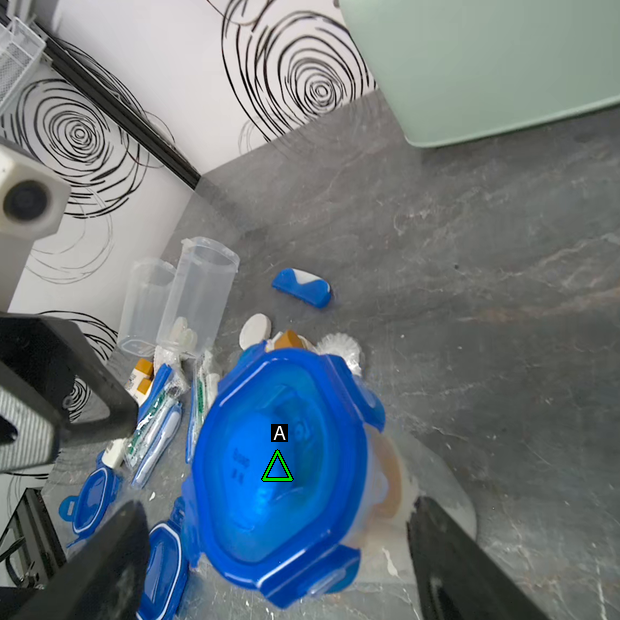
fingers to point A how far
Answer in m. 0.042 meters
